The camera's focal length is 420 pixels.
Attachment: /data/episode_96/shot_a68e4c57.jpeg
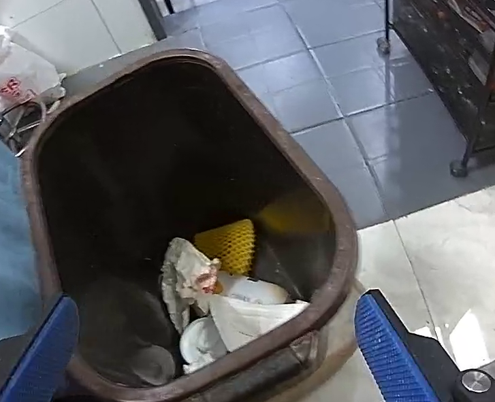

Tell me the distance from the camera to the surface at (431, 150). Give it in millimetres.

868

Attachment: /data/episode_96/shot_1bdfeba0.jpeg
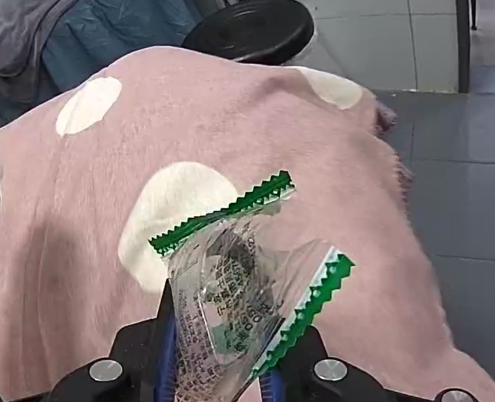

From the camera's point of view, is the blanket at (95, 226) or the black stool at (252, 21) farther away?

black stool

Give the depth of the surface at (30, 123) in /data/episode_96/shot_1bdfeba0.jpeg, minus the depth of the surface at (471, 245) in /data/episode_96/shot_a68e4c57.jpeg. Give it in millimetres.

-364

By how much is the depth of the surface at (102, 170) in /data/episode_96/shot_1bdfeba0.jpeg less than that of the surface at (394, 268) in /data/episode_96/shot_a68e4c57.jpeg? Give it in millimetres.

493

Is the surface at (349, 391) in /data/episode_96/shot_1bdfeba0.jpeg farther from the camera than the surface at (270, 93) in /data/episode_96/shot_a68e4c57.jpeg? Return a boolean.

false

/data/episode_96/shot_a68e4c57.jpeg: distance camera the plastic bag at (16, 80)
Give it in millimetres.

1100

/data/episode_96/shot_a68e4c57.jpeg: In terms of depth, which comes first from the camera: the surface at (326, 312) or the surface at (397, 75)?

surface at (326, 312)

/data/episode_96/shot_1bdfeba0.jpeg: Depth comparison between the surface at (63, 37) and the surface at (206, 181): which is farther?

surface at (63, 37)

